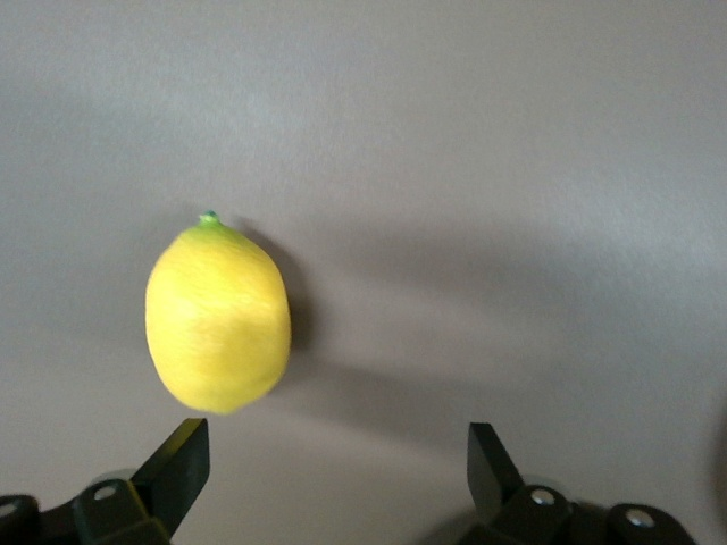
Q: So how far away from us is the spot at (77, 74) in this picture in cm?
A: 21.7
Q: So how far away from us is the spot at (202, 478) in this picture in cm?
A: 14.5
Q: So how far away from us is the spot at (8, 210) in this picture in cm?
A: 23.0
